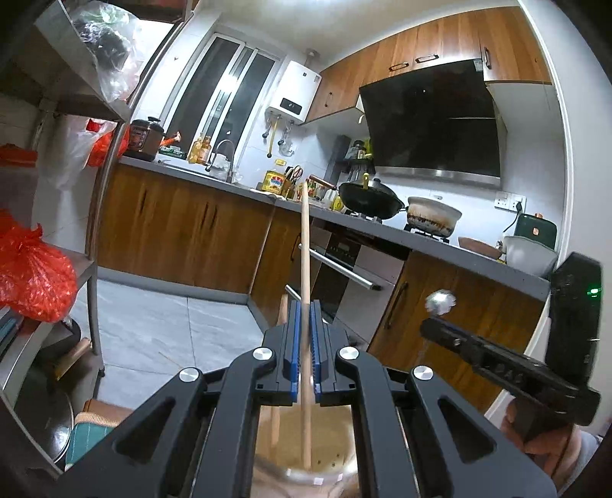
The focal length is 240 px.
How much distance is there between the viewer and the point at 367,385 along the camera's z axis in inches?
2.55

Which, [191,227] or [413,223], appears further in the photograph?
[191,227]

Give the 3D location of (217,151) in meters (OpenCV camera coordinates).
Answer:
(-0.719, -0.841, 1.772)

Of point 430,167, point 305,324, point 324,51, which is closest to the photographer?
point 305,324

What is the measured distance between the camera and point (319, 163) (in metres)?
1.913

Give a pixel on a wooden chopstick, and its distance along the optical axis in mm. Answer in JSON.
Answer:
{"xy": [305, 245], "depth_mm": 162}

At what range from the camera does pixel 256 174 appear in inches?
75.57

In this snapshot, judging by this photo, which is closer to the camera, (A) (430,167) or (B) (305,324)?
(B) (305,324)

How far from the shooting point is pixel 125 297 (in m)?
1.081

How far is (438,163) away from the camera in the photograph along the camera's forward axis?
41.81 inches

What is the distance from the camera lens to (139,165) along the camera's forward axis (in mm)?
1045

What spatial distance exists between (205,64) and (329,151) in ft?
4.778

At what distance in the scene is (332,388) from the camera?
71 mm

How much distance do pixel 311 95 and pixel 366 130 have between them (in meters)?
0.641

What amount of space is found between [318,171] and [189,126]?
1211 mm

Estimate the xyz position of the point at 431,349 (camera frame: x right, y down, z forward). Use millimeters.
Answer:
(335, 255, 509)

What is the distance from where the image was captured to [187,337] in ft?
3.428

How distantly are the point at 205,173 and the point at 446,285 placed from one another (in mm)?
1703
